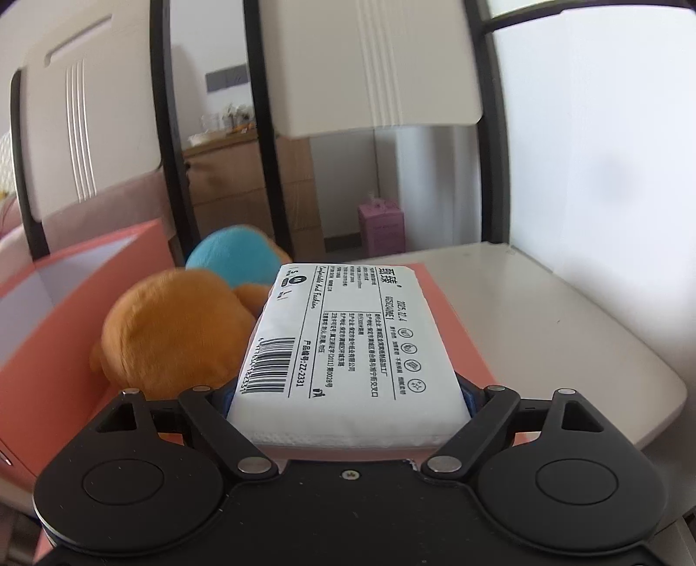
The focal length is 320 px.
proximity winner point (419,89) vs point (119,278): point (119,278)
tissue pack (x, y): (348,348)
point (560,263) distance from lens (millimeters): 350
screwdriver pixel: no screwdriver in view
